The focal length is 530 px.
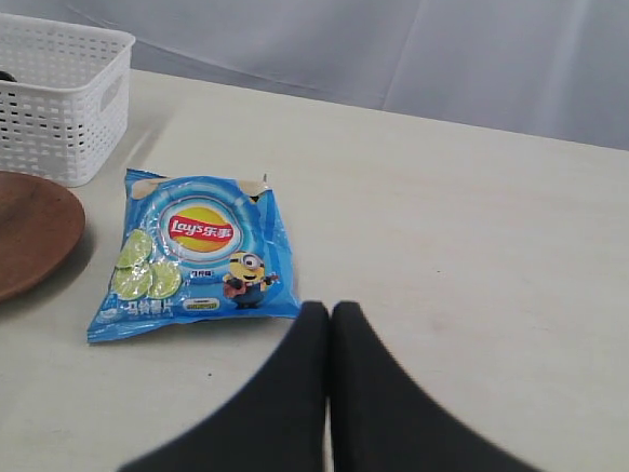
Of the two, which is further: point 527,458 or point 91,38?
point 91,38

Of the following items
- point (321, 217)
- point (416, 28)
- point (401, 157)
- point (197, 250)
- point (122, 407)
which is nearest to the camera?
point (122, 407)

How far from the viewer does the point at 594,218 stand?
0.543 m

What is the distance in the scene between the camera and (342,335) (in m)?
0.099

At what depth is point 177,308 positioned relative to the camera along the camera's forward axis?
33.5cm

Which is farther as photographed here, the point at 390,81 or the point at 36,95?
the point at 390,81

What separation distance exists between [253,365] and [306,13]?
1.655 feet

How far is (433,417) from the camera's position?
0.073m

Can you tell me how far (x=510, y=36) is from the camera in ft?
2.260

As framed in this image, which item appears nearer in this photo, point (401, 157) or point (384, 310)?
point (384, 310)

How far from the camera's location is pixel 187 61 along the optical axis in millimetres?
727

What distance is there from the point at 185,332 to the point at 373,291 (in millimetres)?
142

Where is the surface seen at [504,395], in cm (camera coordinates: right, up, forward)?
(12.1, -10.1, 34.8)

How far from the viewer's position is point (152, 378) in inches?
12.55

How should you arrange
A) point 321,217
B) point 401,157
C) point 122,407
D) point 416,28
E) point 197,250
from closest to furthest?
point 122,407, point 197,250, point 321,217, point 401,157, point 416,28

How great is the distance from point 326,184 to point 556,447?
0.291 metres

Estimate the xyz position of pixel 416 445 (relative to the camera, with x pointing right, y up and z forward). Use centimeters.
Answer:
(1.2, -2.5, 6.5)

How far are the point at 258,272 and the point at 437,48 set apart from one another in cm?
48.6

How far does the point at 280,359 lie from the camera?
0.090m

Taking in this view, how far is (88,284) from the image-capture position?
0.368 meters

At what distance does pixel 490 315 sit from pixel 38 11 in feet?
2.274

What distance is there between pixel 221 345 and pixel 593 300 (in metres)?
0.301

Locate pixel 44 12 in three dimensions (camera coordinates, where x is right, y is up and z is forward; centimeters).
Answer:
(-35.6, 29.6, 69.5)
